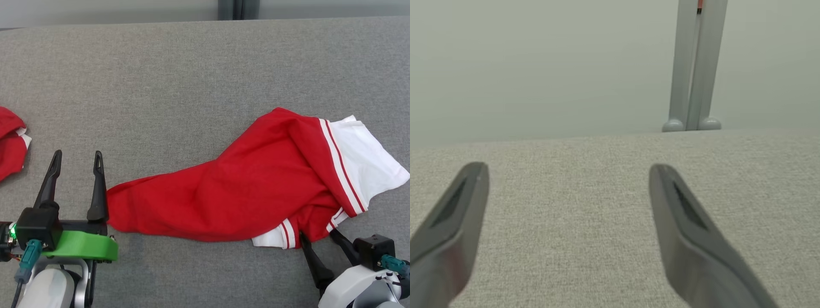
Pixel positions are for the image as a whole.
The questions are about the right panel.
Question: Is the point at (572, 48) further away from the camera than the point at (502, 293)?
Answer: Yes

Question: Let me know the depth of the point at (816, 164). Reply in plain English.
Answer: I'd estimate 14.8 in.

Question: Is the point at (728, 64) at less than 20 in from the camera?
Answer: No

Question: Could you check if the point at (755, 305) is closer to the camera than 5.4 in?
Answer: Yes

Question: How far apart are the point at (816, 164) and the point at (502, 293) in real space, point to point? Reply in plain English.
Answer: It comes to 11.4 in.

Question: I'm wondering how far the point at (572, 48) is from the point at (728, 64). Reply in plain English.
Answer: Approximately 10.6 in.

